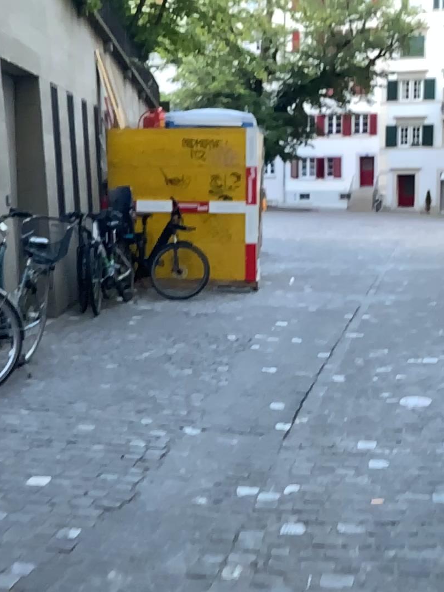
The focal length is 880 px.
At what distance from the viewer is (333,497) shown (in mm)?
3718

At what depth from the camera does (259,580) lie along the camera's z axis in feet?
9.68

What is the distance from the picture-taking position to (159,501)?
3681mm

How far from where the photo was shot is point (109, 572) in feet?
9.82

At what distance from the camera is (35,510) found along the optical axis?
11.5 ft

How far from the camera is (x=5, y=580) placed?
2891 millimetres

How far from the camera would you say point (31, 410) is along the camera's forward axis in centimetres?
506
